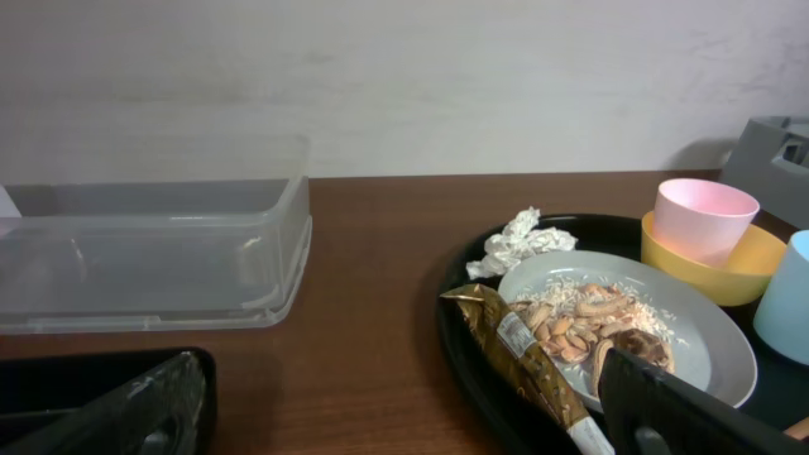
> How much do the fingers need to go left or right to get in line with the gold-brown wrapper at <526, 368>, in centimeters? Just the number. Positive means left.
-8.2
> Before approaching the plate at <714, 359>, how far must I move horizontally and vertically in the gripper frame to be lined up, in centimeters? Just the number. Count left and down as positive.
[-23.9, 15.6]
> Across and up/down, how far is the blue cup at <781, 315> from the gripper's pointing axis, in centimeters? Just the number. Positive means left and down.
[-28.8, 12.4]
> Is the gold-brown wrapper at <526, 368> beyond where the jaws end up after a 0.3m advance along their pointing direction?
Nope
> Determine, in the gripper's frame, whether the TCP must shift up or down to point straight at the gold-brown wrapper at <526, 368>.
down
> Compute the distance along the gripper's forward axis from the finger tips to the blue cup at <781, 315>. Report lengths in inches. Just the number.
7.1
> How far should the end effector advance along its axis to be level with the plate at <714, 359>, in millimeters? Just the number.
167
